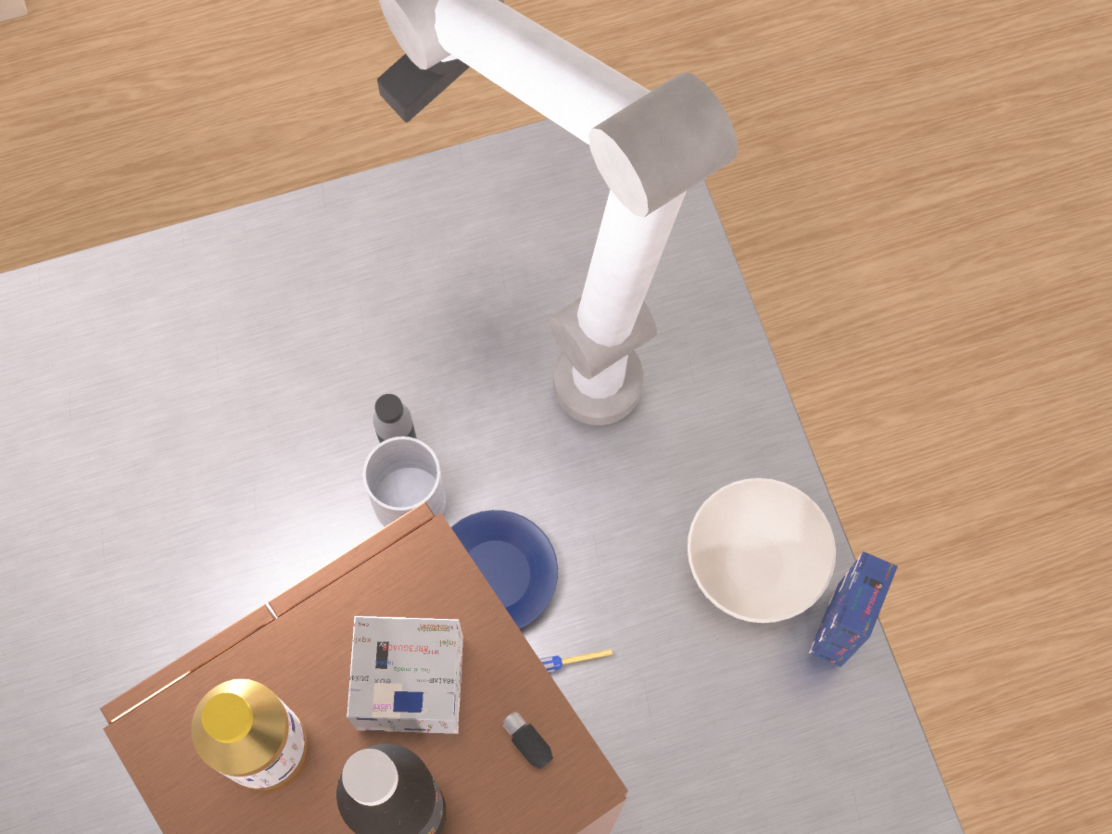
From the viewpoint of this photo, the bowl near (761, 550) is 1.8 m away.
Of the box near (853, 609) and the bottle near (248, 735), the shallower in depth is the bottle.
